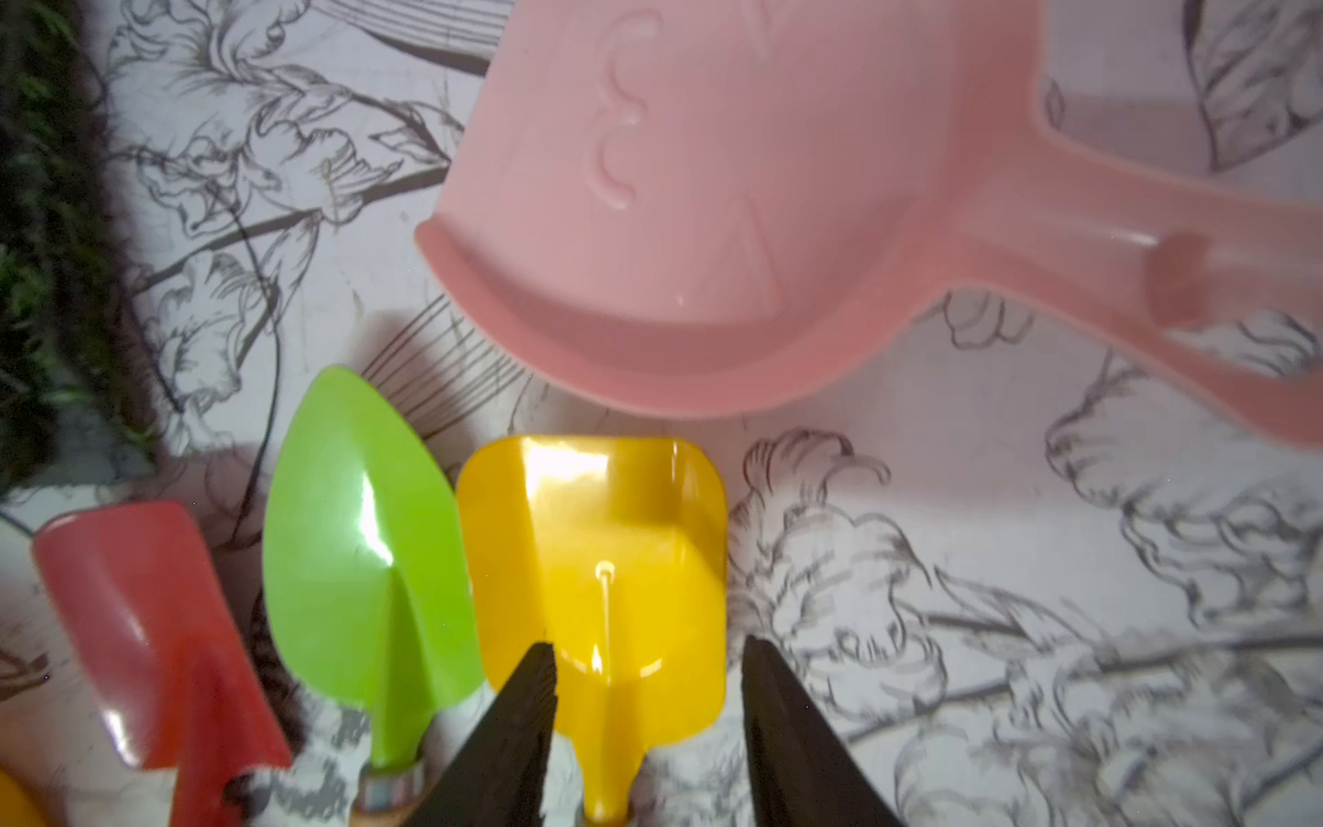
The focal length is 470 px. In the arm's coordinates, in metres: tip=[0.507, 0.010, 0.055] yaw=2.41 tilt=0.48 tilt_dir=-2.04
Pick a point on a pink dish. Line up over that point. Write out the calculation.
Pink dish: at (737, 176)
Spot straight below the gripper: (665, 617)
Error right in the picture ≈ 0.017 m
Error up in the picture ≈ 0.108 m
Picture right, in the arm's axes = (cos(yaw), sin(yaw)) = (cos(2.41), sin(2.41)) = (-0.744, 0.668)
Picture up, in the arm's axes = (-sin(yaw), cos(yaw)) = (-0.668, -0.744)
Move = error right · picture right + error up · picture up = 0.017 · (-0.744, 0.668) + 0.108 · (-0.668, -0.744) = (-0.085, -0.069) m
Target = tip + move = (0.507, 0.010) + (-0.085, -0.069) = (0.422, -0.059) m
Length of the move = √((-0.085)² + (-0.069)²) = 0.109 m
Lined up to begin with (within 0.02 m)? 0.109 ≥ 0.02, so no
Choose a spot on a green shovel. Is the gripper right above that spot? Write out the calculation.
Green shovel: at (365, 573)
Spot straight below the gripper: (665, 617)
Error right in the picture ≈ -0.092 m
Error up in the picture ≈ 0.004 m
Picture right, in the arm's axes = (cos(yaw), sin(yaw)) = (cos(2.41), sin(2.41)) = (-0.744, 0.668)
Picture up, in the arm's axes = (-sin(yaw), cos(yaw)) = (-0.668, -0.744)
Move = error right · picture right + error up · picture up = -0.092 · (-0.744, 0.668) + 0.004 · (-0.668, -0.744) = (0.066, -0.064) m
Target = tip + move = (0.507, 0.010) + (0.066, -0.064) = (0.573, -0.054) m
Length of the move = √(0.066² + (-0.064)²) = 0.092 m
Lined up (within 0.02 m)? 0.092 ≥ 0.02, so no
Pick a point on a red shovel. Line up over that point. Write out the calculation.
Red shovel: at (126, 570)
Spot straight below the gripper: (665, 617)
Error right in the picture ≈ -0.170 m
Error up in the picture ≈ 0.001 m
Picture right, in the arm's axes = (cos(yaw), sin(yaw)) = (cos(2.41), sin(2.41)) = (-0.744, 0.668)
Picture up, in the arm's axes = (-sin(yaw), cos(yaw)) = (-0.668, -0.744)
Move = error right · picture right + error up · picture up = -0.170 · (-0.744, 0.668) + 0.001 · (-0.668, -0.744) = (0.126, -0.114) m
Target = tip + move = (0.507, 0.010) + (0.126, -0.114) = (0.633, -0.104) m
Length of the move = √(0.126² + (-0.114)²) = 0.170 m
Lined up to begin with (within 0.02 m)? 0.170 ≥ 0.02, so no
